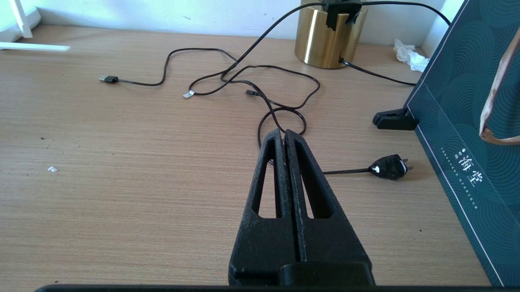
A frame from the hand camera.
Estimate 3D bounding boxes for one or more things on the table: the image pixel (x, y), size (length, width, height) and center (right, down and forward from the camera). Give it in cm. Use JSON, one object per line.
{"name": "black power plug", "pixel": [391, 167], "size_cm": [11.6, 3.2, 2.2], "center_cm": [14.4, 3.2, 33.0]}

